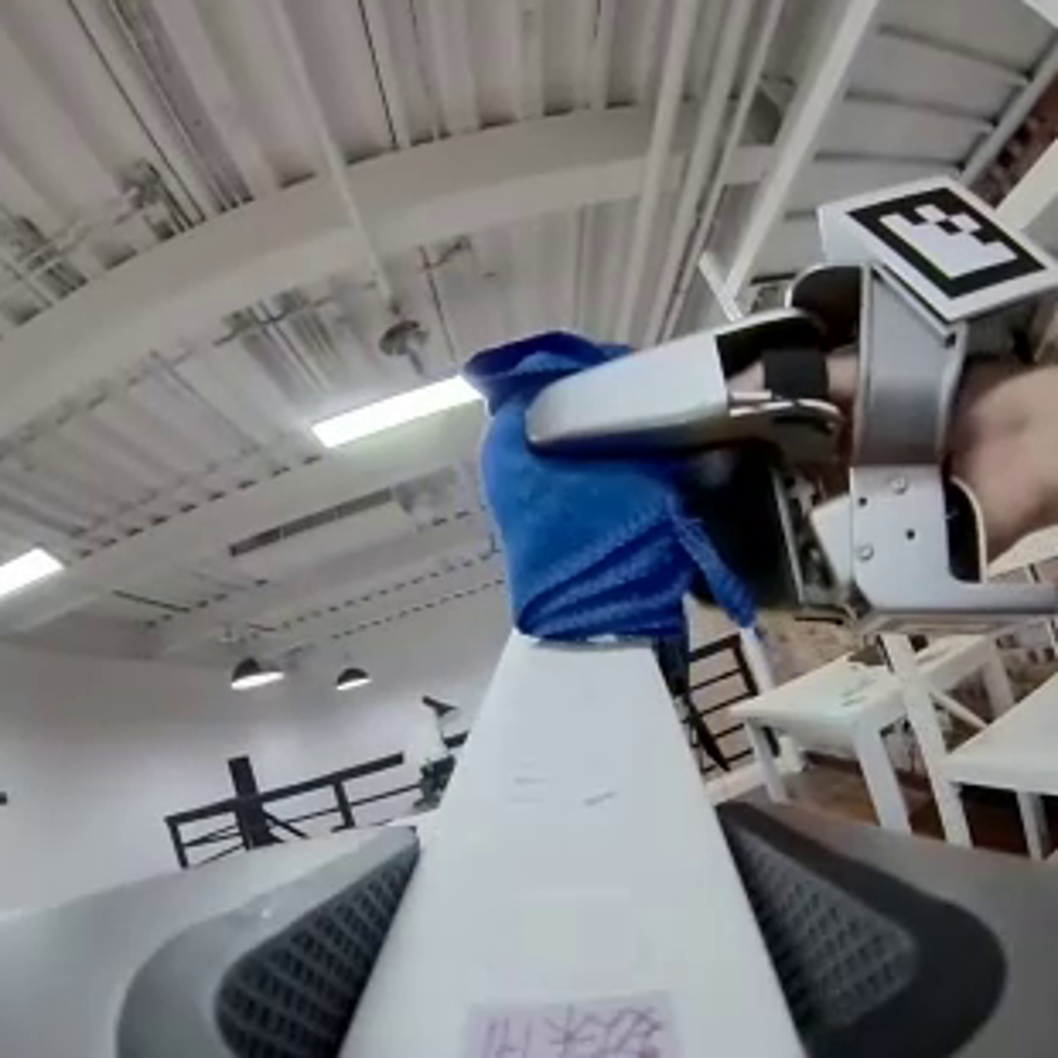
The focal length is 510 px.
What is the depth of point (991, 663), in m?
1.223
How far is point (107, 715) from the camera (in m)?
3.281
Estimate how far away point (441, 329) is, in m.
2.446
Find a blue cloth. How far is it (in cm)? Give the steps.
Location: (602, 540)
Edges: (493, 514), (680, 472)
Size in the image = sqrt((680 - 493)**2 + (514 - 472)**2) = 192 px
Real size ~ 6.9 cm
Depth = focal length * real size / size in the image = 510 * 6.9 / 192 = 18.3 cm
